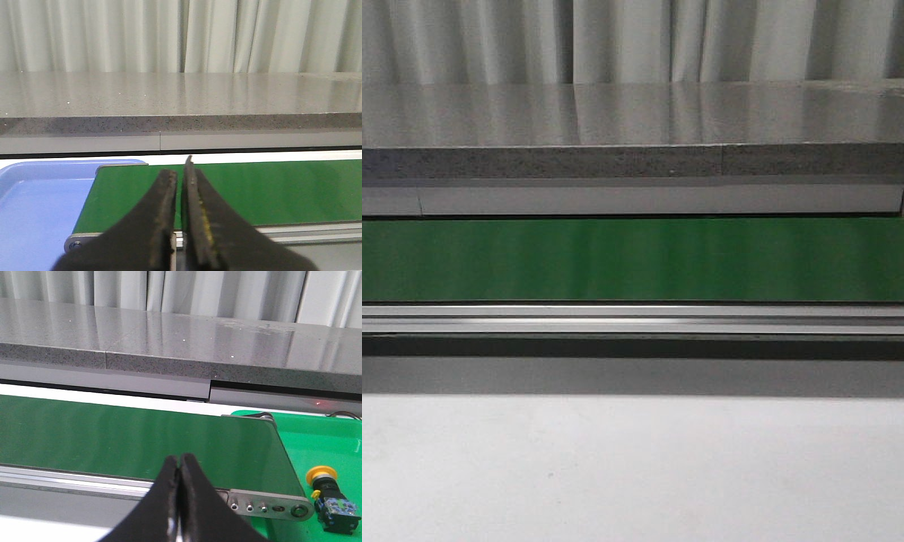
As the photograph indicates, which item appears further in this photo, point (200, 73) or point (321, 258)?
point (200, 73)

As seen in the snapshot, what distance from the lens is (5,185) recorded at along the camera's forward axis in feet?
1.55

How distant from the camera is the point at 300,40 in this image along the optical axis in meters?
1.00

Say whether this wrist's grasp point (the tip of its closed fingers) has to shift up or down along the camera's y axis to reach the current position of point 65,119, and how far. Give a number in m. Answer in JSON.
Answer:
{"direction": "up", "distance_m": 0.041}

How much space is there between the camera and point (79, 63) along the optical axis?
3.334 feet

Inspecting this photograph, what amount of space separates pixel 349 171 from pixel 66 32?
94.5 centimetres

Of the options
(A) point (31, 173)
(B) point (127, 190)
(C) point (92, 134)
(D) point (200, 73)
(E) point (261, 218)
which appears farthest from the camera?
(D) point (200, 73)

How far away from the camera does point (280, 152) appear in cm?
64.4

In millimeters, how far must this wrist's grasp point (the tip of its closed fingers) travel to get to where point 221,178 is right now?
295

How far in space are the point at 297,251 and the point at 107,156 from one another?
43.2 cm

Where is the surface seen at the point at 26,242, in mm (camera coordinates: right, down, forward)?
(-205, 156, 372)

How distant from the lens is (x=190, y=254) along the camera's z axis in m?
0.08

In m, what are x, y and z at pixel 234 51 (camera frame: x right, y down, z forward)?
(0.192, -0.264, 1.011)

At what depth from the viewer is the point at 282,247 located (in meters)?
0.06

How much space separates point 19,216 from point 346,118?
25.55 inches

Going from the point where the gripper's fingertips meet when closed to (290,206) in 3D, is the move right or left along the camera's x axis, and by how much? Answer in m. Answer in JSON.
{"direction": "right", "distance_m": 0.133}

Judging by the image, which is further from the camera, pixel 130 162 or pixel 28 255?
pixel 130 162

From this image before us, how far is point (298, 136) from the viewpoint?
0.63 meters

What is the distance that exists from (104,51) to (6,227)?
28.66 inches

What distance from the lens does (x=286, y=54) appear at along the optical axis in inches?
40.03

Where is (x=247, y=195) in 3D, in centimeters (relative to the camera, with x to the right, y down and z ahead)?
(8.6, 9.3, 36.5)

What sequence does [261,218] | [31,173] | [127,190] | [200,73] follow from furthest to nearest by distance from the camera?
[200,73] > [31,173] > [127,190] > [261,218]

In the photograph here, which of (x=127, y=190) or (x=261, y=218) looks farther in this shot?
(x=127, y=190)

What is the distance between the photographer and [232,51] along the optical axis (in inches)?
39.74

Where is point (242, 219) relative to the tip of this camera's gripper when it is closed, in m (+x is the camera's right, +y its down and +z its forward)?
(0.017, -0.008, -0.042)

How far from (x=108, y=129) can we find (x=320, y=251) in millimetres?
438

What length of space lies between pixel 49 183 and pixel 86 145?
124mm
